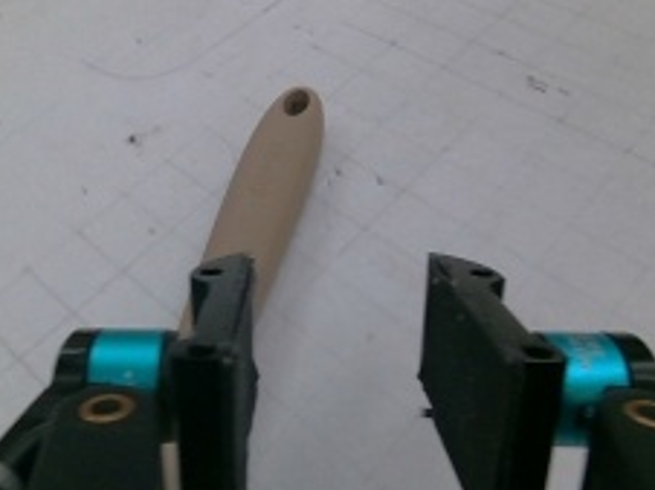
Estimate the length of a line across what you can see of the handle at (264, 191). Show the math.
Physical span ~ 2.3 cm
Edges: (234, 179), (304, 207)
Span in pixels = sqrt((304 - 234)**2 + (207 - 179)**2) = 75 px
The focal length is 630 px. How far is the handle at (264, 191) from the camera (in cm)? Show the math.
Depth = focal length * physical span / span in pixels = 630 * 2.3 / 75 = 19.3 cm
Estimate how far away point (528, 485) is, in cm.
7.6
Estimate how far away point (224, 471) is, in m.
0.08
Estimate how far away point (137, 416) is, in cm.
6.7
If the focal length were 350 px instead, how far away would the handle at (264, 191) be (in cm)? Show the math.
Depth = focal length * physical span / span in pixels = 350 * 2.3 / 75 = 10.7 cm
